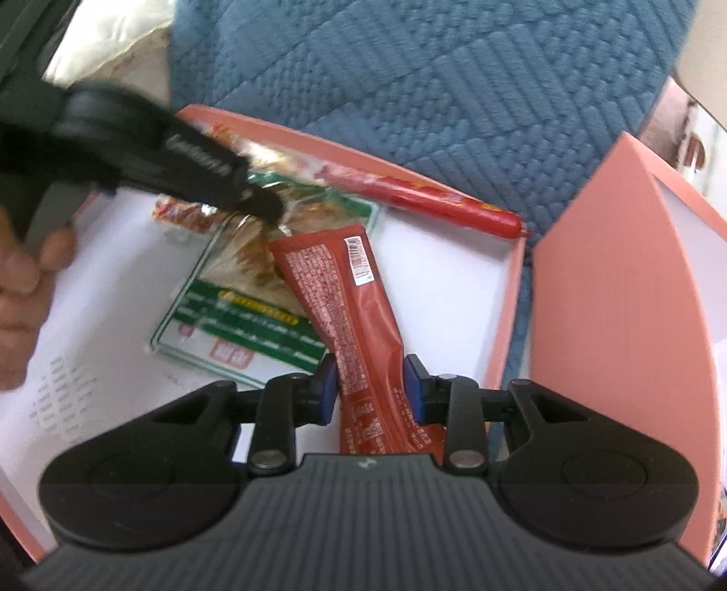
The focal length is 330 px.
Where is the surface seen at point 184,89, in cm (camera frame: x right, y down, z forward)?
(-16.6, -17.4, 23.2)

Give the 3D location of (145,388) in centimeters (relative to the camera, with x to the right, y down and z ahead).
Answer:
(-12.3, 5.7, 14.9)

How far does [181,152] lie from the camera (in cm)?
8.3

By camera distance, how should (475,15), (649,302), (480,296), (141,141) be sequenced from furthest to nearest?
(480,296), (475,15), (649,302), (141,141)

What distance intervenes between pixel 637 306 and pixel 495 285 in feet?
0.380

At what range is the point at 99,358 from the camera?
15.2 cm

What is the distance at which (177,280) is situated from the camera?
0.186 meters

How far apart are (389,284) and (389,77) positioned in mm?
133

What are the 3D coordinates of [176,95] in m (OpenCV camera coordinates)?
(-0.178, -0.173, 0.236)

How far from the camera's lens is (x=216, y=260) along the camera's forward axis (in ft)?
0.622

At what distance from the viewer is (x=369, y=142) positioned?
230mm

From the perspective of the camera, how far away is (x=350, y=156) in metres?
0.237

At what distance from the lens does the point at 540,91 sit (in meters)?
0.150

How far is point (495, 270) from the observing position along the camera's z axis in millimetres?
221

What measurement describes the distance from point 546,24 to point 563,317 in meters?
0.161

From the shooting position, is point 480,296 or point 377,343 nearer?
point 377,343

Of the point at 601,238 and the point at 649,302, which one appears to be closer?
the point at 649,302

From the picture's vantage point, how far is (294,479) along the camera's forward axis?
51 millimetres

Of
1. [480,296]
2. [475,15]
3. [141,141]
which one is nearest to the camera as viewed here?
[141,141]

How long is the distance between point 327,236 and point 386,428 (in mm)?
89

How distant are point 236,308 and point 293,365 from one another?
45mm

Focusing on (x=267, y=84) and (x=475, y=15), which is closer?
(x=475, y=15)

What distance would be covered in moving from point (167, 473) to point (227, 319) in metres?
0.135
